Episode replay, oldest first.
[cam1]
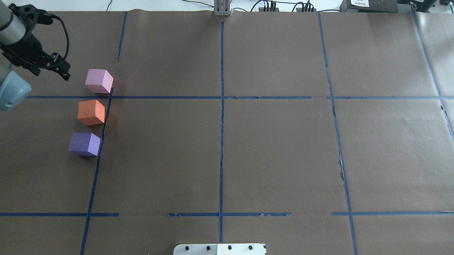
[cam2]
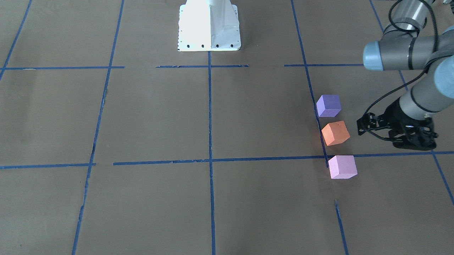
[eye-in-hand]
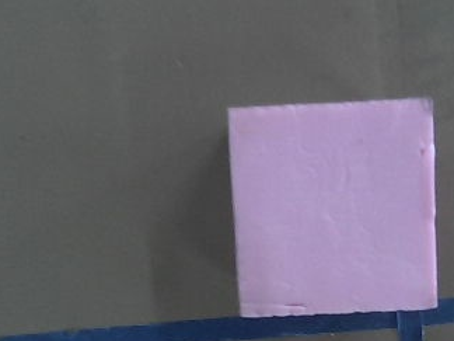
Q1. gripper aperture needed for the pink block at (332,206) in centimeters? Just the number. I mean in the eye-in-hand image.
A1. 6.1

